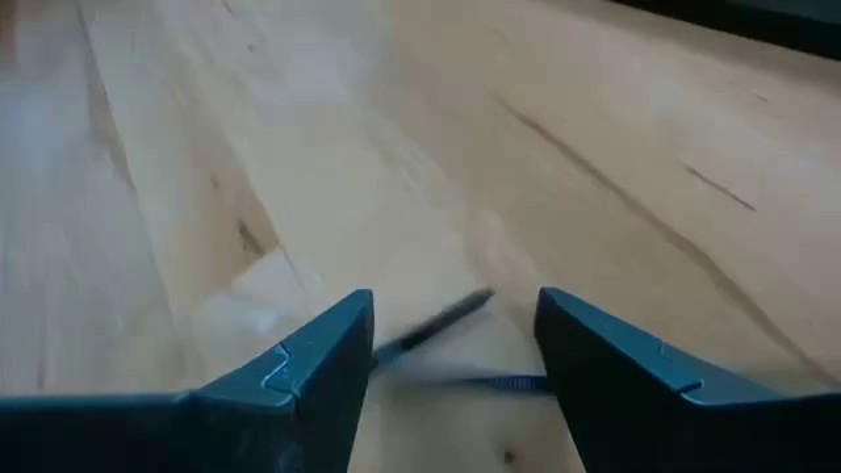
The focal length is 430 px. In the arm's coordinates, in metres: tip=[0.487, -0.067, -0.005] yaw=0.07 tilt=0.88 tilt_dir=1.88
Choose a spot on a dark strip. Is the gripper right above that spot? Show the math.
Dark strip: at (434, 326)
Where the gripper would land: (465, 313)
Error right in the picture ≈ -0.008 m
Error up in the picture ≈ -0.002 m
Picture right, in the arm's axes = (cos(yaw), sin(yaw)) = (cos(0.07), sin(0.07)) = (0.998, 0.070)
Picture up, in the arm's axes = (-sin(yaw), cos(yaw)) = (-0.070, 0.998)
Move = error right × picture right + error up × picture up = -0.008 × (0.998, 0.070) + (-0.002) × (-0.070, 0.998) = (-0.008, -0.003) m
New position = tip + move = (0.487, -0.067) + (-0.008, -0.003) = (0.479, -0.070) m
Length of the move = √((-0.008)² + (-0.003)²) = 0.009 m
Lined up (within 0.02 m)? 0.009 < 0.02, so yes
